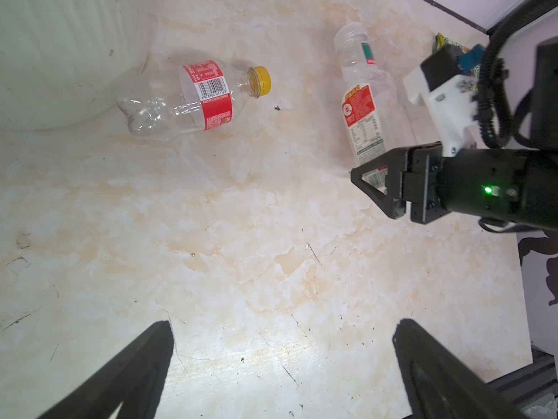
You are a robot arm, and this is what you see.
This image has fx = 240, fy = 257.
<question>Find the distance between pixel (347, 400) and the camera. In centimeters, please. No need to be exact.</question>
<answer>around 32 centimeters</answer>
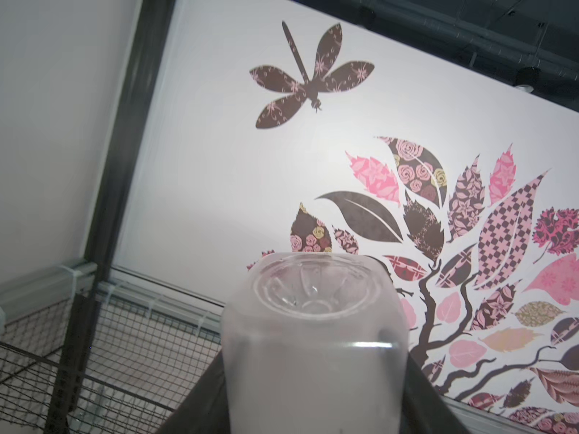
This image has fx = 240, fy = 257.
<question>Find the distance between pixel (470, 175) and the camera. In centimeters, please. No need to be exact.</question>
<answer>around 39 centimeters</answer>
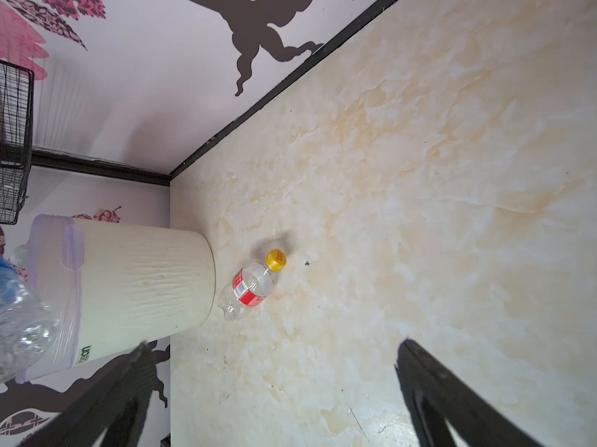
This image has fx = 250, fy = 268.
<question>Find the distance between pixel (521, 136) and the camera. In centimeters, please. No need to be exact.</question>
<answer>around 24 centimeters</answer>
